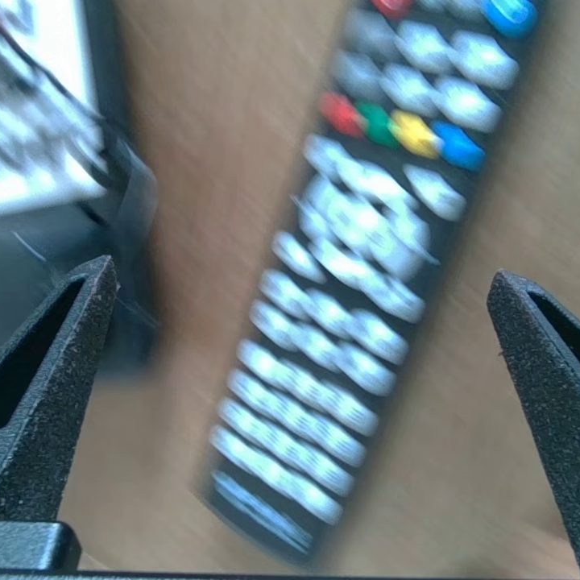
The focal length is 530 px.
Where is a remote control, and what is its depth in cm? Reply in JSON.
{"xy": [432, 57], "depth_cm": 14.2}
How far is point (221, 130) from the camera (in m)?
0.192
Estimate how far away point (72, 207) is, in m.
0.183
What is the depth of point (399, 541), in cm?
17.6
